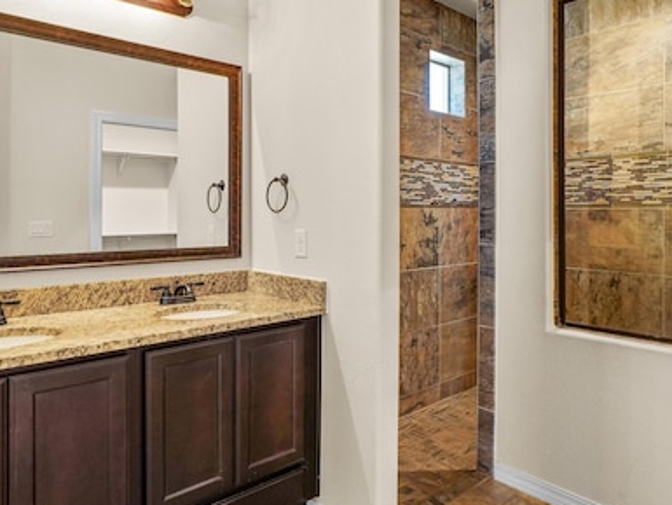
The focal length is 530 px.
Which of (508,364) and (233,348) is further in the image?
(508,364)

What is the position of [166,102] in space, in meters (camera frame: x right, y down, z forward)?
(-0.78, -0.69, 2.39)

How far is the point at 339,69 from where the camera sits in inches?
84.1

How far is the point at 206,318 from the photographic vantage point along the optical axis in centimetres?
203

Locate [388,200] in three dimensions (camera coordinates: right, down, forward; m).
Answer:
(0.21, -0.21, 2.09)

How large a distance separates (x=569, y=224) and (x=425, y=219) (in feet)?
4.15

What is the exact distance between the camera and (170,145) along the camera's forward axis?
2.42 metres

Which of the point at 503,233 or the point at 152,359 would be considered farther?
the point at 503,233

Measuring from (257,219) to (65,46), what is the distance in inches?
43.7

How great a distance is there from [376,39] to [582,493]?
214cm

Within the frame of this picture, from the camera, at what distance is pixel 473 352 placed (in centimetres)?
415

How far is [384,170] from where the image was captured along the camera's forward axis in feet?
6.72

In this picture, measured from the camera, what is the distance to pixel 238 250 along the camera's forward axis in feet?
8.62

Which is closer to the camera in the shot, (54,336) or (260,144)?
(54,336)

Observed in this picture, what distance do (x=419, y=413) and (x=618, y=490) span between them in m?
1.50

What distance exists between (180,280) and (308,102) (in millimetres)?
999

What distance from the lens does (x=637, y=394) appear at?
219 cm

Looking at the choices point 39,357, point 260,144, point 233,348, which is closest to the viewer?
point 39,357

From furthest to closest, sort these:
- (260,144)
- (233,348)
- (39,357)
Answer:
(260,144) > (233,348) > (39,357)

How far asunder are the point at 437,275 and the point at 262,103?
1814mm

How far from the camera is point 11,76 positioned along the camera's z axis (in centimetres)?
199

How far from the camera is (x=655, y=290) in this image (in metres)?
2.17

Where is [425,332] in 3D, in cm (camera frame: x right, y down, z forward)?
(61, 54, 367)
